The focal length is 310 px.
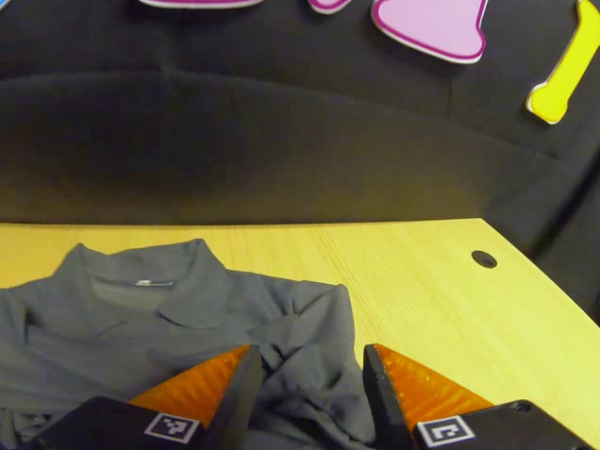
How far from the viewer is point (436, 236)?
19.76 inches

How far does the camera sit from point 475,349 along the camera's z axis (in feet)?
0.946

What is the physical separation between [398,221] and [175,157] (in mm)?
388

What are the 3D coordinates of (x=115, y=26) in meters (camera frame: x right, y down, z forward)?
(-0.154, -0.180, 0.159)

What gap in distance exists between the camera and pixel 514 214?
577mm

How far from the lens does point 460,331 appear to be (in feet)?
1.037

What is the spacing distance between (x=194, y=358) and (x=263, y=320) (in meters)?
0.082

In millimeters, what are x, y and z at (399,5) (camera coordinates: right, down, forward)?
(85, -222, 190)

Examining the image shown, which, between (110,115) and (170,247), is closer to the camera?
(110,115)

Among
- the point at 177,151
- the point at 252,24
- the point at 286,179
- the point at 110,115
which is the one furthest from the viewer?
the point at 286,179

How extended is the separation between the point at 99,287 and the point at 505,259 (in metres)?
0.646

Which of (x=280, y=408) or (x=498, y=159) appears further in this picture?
(x=498, y=159)

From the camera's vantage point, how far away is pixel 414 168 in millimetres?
384

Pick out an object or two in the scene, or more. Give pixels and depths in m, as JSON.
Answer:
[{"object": "grey shirt", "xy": [157, 332], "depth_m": 0.249}]

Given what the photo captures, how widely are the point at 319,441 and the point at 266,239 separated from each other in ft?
0.964

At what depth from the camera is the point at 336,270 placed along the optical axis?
15.29 inches

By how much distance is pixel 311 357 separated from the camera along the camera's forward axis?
260 mm

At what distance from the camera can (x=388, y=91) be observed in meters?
0.272
